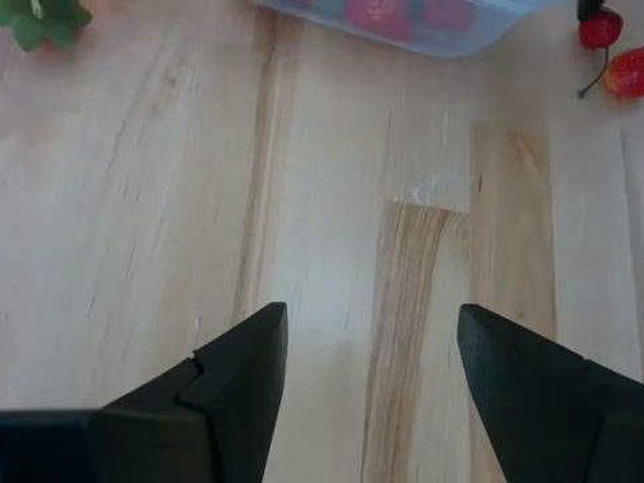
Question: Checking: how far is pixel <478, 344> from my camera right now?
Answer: 9 centimeters

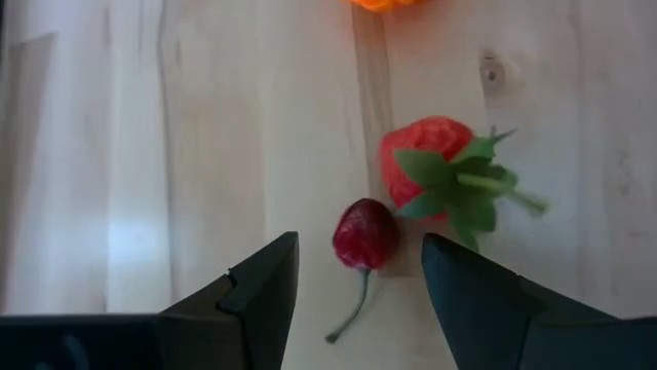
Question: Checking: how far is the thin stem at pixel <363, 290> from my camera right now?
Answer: 12 centimeters

